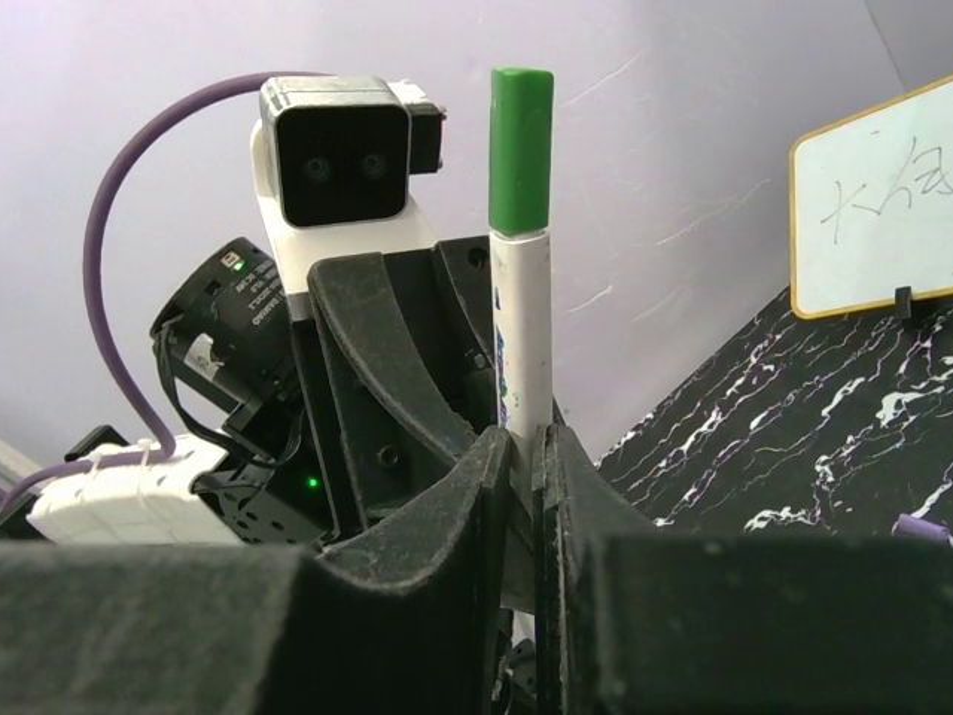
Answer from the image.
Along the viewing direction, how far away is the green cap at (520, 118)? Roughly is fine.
5 in

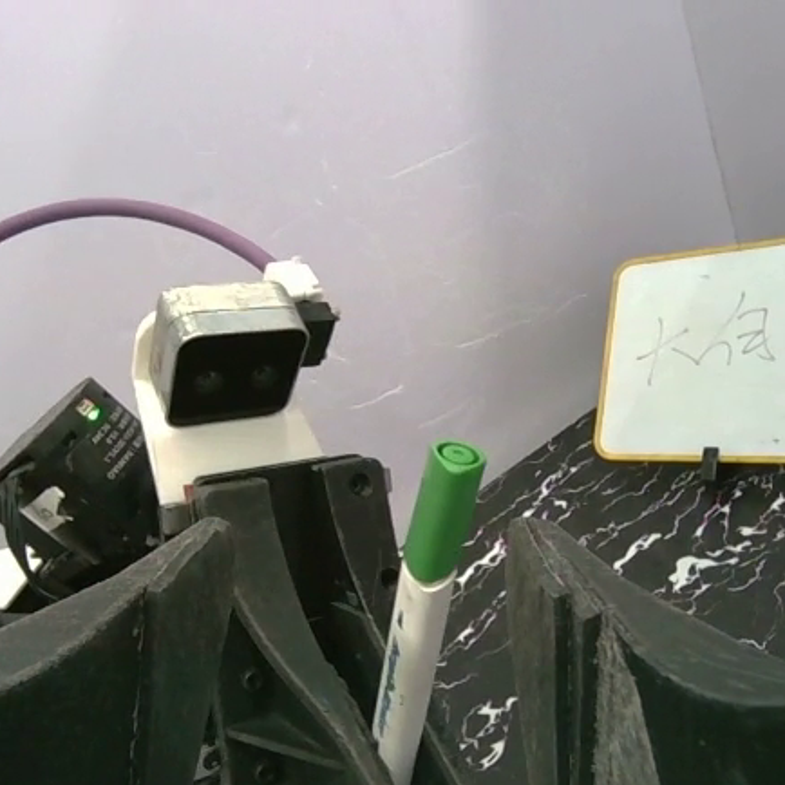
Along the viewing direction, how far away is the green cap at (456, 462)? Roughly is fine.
6 in

